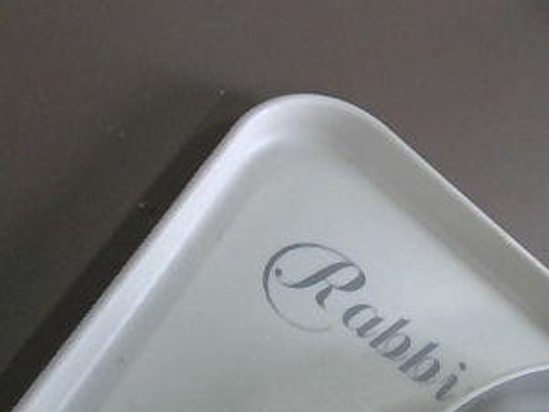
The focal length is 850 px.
Prompt: Guess how far the spot at pixel (327, 363) is from the lens. [mm] Reply in plain English.
Response: That's 218 mm.

Prompt: Can you tell me which is farther away, the spot at pixel (332, 35) or the spot at pixel (57, 28)? Reply in plain English.
Response: The spot at pixel (332, 35) is the farther one.

Prompt: what is distance of the spot at pixel (84, 86) to the camera
[mm] Reply in plain English.
Response: I'd say 220 mm.

Prompt: Please compute the straight-line distance between the spot at pixel (327, 363) and the spot at pixel (440, 183). [mm] Reply in plain English.
Response: Approximately 67 mm.

Prompt: Estimate the distance that separates the spot at pixel (84, 86) and the spot at pixel (332, 35). [mm] Reply in plain English.
Response: Straight line: 81 mm.

Prompt: Which is farther out, the spot at pixel (174, 168) or the spot at pixel (462, 166)? Reply in plain English.
Response: Farther: the spot at pixel (462, 166)

